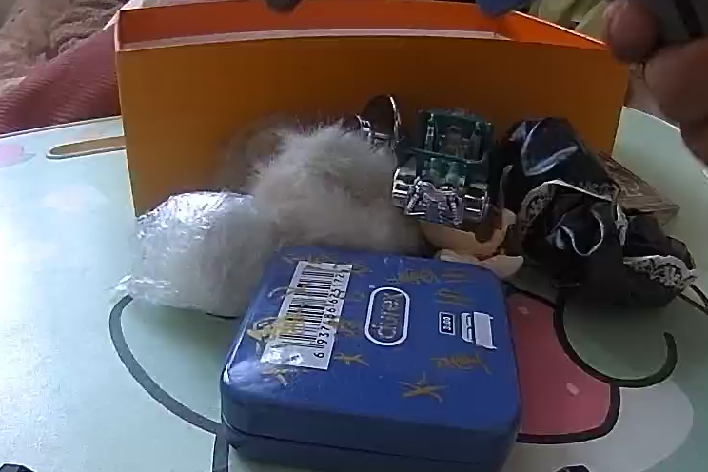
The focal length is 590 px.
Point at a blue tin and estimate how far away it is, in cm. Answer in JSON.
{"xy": [364, 361], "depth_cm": 13.0}
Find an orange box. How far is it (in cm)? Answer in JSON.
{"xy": [200, 69], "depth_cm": 19.4}
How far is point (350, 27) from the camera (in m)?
0.330
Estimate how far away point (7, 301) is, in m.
0.179
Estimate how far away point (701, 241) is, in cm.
23.4
